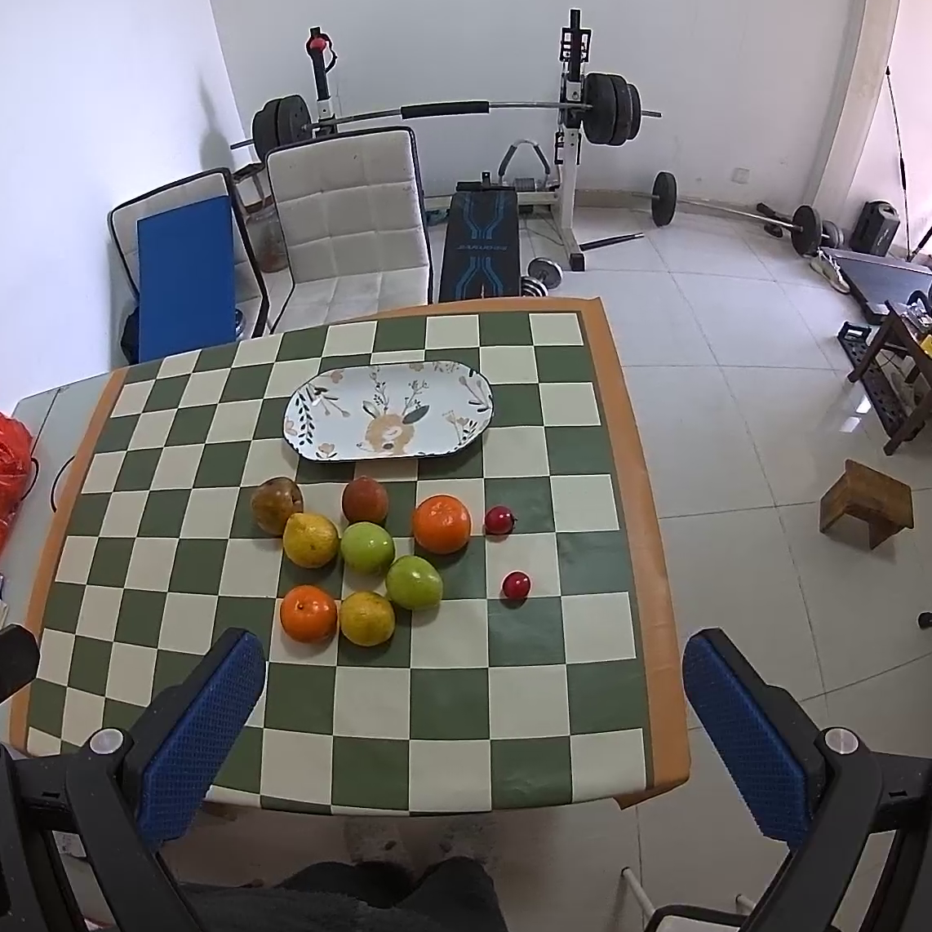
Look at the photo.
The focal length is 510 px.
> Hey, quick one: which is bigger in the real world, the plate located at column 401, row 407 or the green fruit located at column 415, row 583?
The plate.
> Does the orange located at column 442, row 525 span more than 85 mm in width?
No.
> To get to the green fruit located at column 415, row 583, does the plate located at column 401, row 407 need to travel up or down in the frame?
Down.
